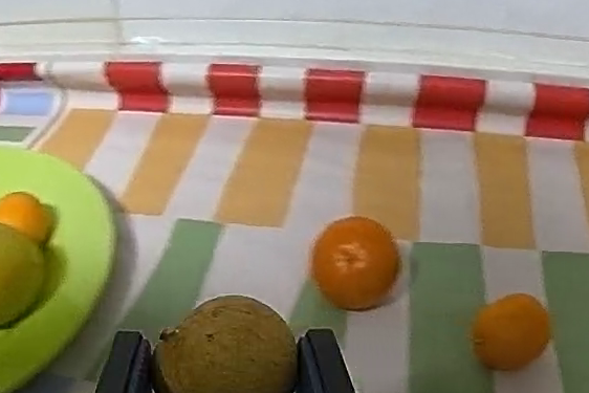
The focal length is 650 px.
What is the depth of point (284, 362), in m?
0.11
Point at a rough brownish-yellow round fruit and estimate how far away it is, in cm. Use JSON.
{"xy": [226, 364], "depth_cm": 10.9}
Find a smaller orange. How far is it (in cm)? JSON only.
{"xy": [509, 332], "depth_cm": 24.1}
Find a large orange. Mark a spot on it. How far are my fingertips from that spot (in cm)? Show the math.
Where the fingertips would meet: pixel (227, 353), depth ≈ 12.9 cm
Large orange: pixel (355, 262), depth ≈ 27.5 cm
Forward = object depth − fingertip depth = 27.5 − 12.9 = 14.6 cm
Right of the fingertips ≈ 5.7 cm
Down from the fingertips ≈ 0.1 cm
Straight-line distance = √(forward² + right² + down²) = √(14.6² + 5.7² + 0.1²) = 15.7 cm
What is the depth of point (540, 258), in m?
0.30
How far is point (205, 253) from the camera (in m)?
0.33
